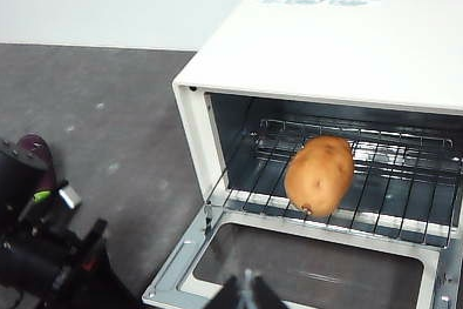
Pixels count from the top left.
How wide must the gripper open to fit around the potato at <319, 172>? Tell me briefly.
About 5.9 cm, judging by the image.
